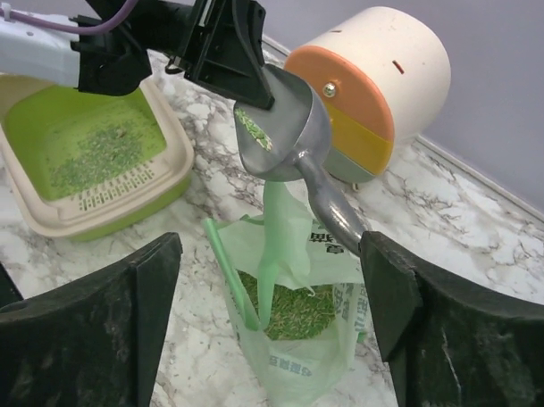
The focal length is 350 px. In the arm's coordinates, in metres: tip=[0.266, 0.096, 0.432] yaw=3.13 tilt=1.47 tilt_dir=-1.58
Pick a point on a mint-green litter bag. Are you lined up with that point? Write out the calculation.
Mint-green litter bag: pixel (280, 245)
Where the gripper would land if it went straight down: (278, 370)
Gap right in the image: about 0.005 m
Gap up in the image: about 0.086 m
Image right, in the arm's axes = (cos(yaw), sin(yaw)) = (cos(3.13), sin(3.13)) = (-1.000, 0.012)
Image up, in the arm's axes = (-sin(yaw), cos(yaw)) = (-0.012, -1.000)
Move = gap right * image right + gap up * image up = 0.005 * (-1.000, 0.012) + 0.086 * (-0.012, -1.000) = (-0.006, -0.086) m
Target = tip + move = (0.266, 0.096) + (-0.006, -0.086) = (0.260, 0.010) m
Length of the move = sqrt((-0.006)^2 + (-0.086)^2) = 0.086 m
Lined up (within 0.02 m)? 0.086 >= 0.02, so no
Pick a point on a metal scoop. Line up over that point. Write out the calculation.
Metal scoop: pixel (297, 128)
Where the gripper would land if it went straight down: (278, 370)
Gap right in the image: about 0.017 m
Gap up in the image: about 0.112 m
Image right, in the arm's axes = (cos(yaw), sin(yaw)) = (cos(3.13), sin(3.13)) = (-1.000, 0.012)
Image up, in the arm's axes = (-sin(yaw), cos(yaw)) = (-0.012, -1.000)
Move = gap right * image right + gap up * image up = 0.017 * (-1.000, 0.012) + 0.112 * (-0.012, -1.000) = (-0.018, -0.112) m
Target = tip + move = (0.266, 0.096) + (-0.018, -0.112) = (0.248, -0.016) m
Length of the move = sqrt((-0.018)^2 + (-0.112)^2) = 0.113 m
Lined up before the move (within 0.02 m)? 0.113 >= 0.02, so no
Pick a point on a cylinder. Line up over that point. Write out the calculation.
Cylinder: pixel (378, 68)
Where the gripper would land if it went straight down: (278, 370)
Gap right in the image: about 0.138 m
Gap up in the image: about 0.337 m
Image right, in the arm's axes = (cos(yaw), sin(yaw)) = (cos(3.13), sin(3.13)) = (-1.000, 0.012)
Image up, in the arm's axes = (-sin(yaw), cos(yaw)) = (-0.012, -1.000)
Move = gap right * image right + gap up * image up = 0.138 * (-1.000, 0.012) + 0.337 * (-0.012, -1.000) = (-0.142, -0.335) m
Target = tip + move = (0.266, 0.096) + (-0.142, -0.335) = (0.124, -0.239) m
Length of the move = sqrt((-0.142)^2 + (-0.335)^2) = 0.364 m
Lined up before the move (within 0.02 m)? 0.364 >= 0.02, so no
